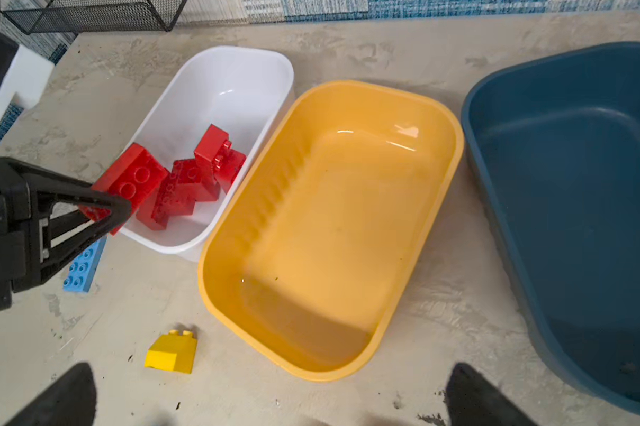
Operator: The small yellow lego seen at x=173, y=352: which way does the yellow tub seen at x=314, y=243 have to move to get there, right or left?
[1] left
[2] right
Robot: [1] left
Operator: In the displayed image, does the yellow tub seen at x=314, y=243 lie down or up relative to the white tub seen at x=230, y=90?
[1] up
[2] down
Robot: [2] down
Operator: Considering only width, is the small yellow lego seen at x=173, y=352 too wide to pass between fingers opened to 2 cm?
[1] No
[2] Yes
Robot: [2] Yes
